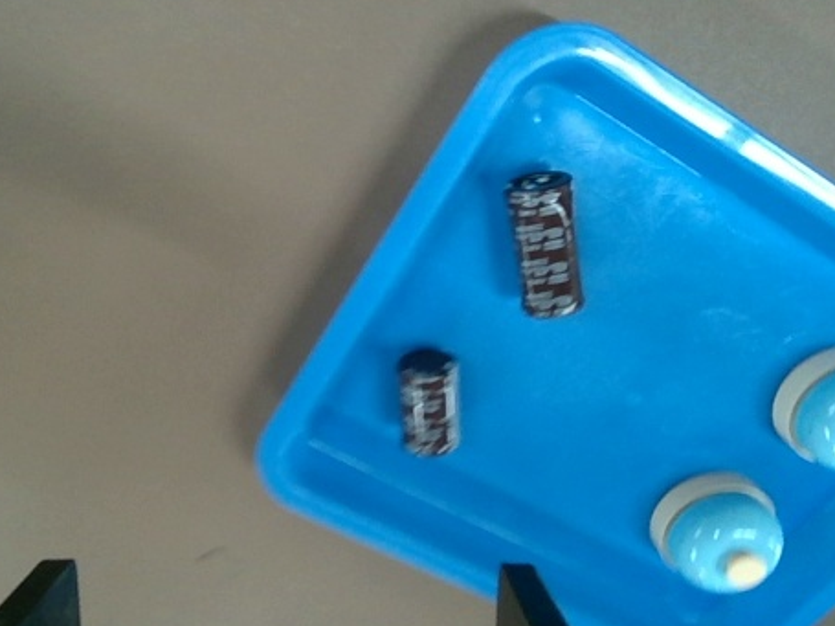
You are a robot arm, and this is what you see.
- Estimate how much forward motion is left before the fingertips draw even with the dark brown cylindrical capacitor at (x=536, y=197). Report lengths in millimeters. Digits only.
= 146
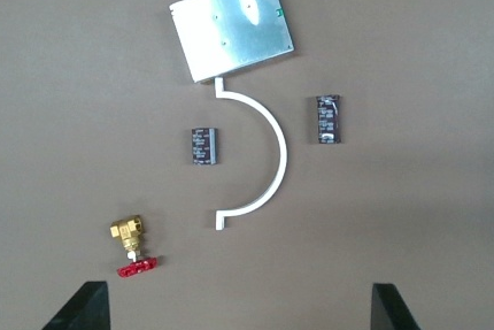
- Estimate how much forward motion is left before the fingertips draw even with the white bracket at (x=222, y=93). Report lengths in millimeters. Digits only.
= 410
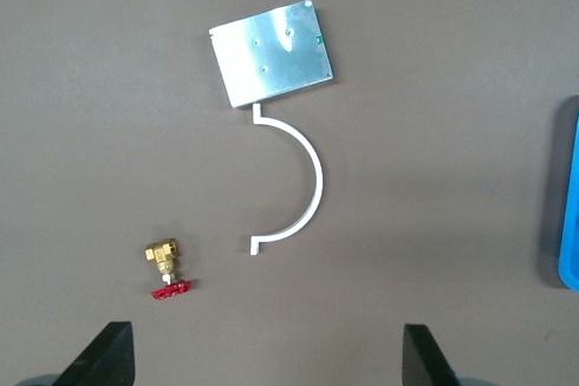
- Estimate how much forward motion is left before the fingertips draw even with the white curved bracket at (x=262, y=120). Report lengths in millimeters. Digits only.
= 426
